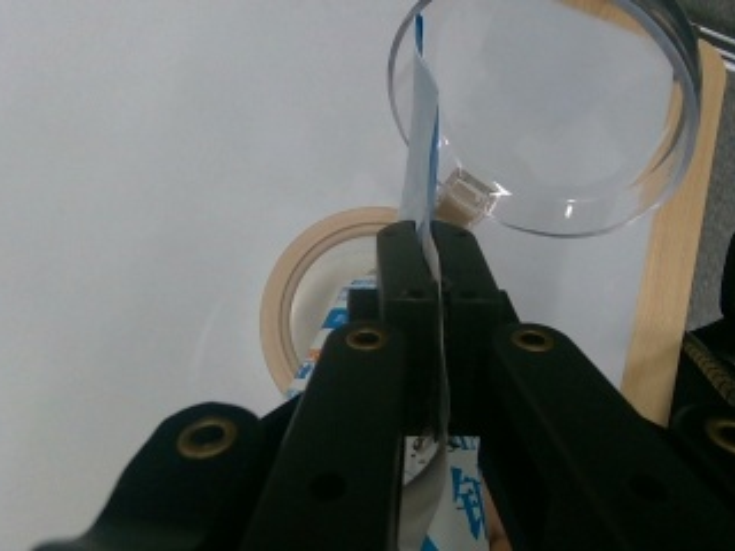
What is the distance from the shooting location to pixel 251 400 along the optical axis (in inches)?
9.66

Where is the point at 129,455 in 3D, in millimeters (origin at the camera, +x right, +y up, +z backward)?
(-110, -84, -234)

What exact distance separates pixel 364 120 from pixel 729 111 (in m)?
1.199

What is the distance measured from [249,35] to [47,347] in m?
0.196

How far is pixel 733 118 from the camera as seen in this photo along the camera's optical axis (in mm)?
1096

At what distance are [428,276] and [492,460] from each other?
0.035m

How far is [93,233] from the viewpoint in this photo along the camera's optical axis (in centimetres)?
25.4

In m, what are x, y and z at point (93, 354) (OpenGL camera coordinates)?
(-0.131, -0.038, -0.242)

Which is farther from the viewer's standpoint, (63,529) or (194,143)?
(194,143)

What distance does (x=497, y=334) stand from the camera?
0.079 metres

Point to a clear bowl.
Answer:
(579, 113)

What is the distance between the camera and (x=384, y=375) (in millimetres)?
70

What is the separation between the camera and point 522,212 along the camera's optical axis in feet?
0.502

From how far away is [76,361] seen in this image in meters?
0.241

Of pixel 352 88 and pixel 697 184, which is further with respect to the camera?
pixel 697 184

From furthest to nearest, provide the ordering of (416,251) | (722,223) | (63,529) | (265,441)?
1. (722,223)
2. (63,529)
3. (416,251)
4. (265,441)

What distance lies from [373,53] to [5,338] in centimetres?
24.2

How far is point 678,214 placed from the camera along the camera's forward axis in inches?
12.03
